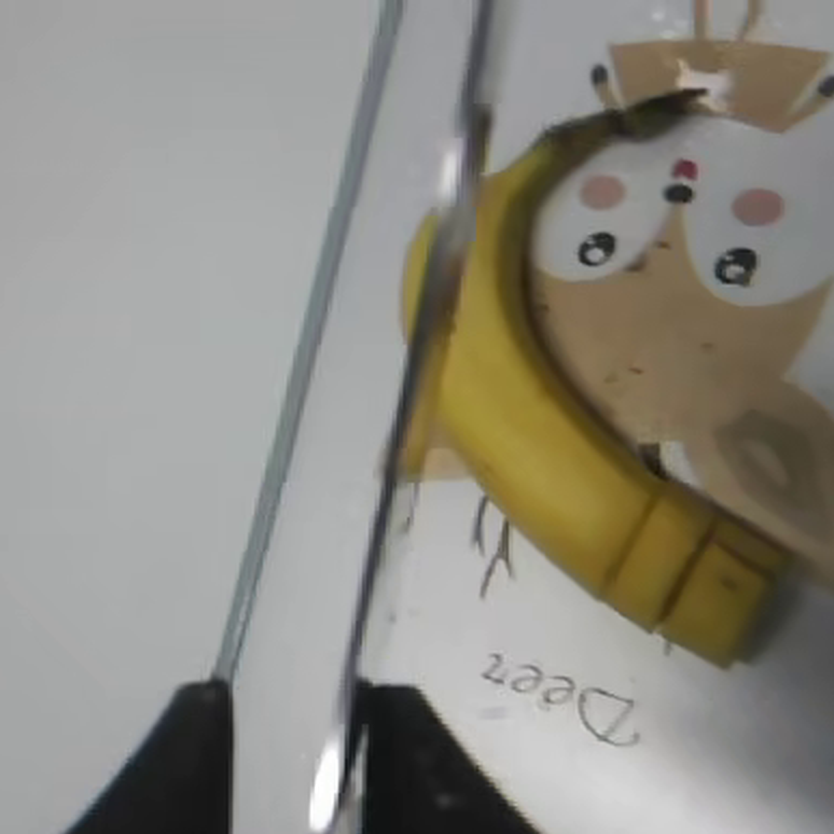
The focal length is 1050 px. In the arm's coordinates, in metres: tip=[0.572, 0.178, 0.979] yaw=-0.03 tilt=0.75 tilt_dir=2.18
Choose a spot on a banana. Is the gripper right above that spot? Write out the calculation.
Banana: pixel (684, 570)
Where the gripper would land: (637, 744)
Offset right in the picture ≈ 0.020 m
Offset up in the picture ≈ 0.044 m
Picture right, in the arm's axes = (cos(yaw), sin(yaw)) = (cos(-0.03), sin(-0.03)) = (1.000, -0.030)
Picture up, in the arm's axes = (-sin(yaw), cos(yaw)) = (0.030, 1.000)
Move = offset right × picture right + offset up × picture up = 0.020 × (1.000, -0.030) + 0.044 × (0.030, 1.000) = (0.021, 0.043) m
New position = tip + move = (0.572, 0.178) + (0.021, 0.043) = (0.593, 0.221) m
Length of the move = √(0.021² + 0.043²) = 0.048 m
Lined up (within 0.02 m)? 0.048 ≥ 0.02, so no
